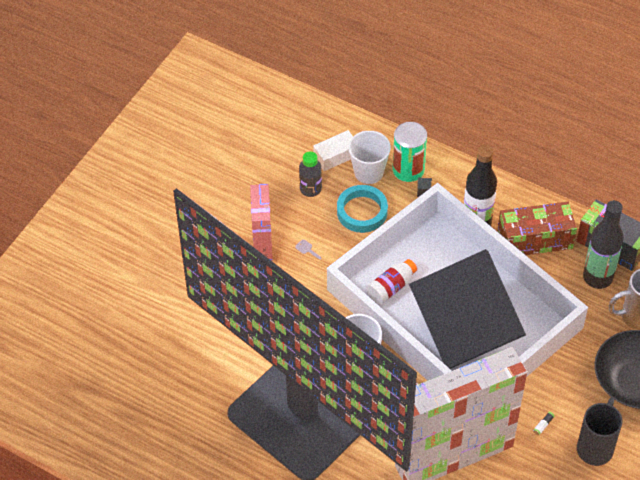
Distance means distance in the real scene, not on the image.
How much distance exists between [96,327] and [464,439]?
0.759 meters

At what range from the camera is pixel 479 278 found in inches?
119.64

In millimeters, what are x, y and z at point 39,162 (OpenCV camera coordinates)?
(-714, -197, 4178)

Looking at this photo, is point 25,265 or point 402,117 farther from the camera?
point 402,117

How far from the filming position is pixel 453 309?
3.044 m

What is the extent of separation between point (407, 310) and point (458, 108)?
121.0 cm

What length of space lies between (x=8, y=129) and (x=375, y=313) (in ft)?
5.005

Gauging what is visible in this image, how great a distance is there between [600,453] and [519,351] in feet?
0.902

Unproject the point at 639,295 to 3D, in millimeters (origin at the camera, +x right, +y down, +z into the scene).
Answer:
(595, 103, 3059)

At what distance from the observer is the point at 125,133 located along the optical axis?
343.4cm

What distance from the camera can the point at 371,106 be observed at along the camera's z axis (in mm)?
4275

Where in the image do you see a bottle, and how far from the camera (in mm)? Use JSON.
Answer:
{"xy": [310, 175], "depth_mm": 3276}

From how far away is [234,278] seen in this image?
280.7 cm

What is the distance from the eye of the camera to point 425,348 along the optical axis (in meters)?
3.041

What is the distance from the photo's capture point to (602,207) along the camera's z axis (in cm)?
322.1

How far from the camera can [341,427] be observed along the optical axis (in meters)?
3.021

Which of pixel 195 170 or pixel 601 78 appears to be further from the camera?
pixel 601 78

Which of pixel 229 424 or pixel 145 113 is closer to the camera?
pixel 229 424
